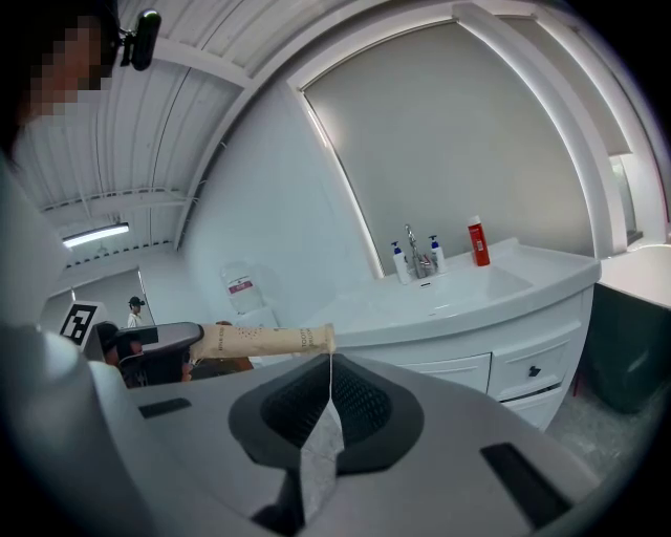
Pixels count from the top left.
Find the counter and give the pixel.
Answer: (461, 315)
Could you check which is nearer to the camera, the surface at (413, 155) or the surface at (297, 127)? Use a full sentence.
Answer: When the surface at (413, 155) and the surface at (297, 127) are compared by distance to the camera, the closer is the surface at (413, 155).
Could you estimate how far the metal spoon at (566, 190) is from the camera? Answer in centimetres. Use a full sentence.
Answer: No metal spoon in view, so I can't say.
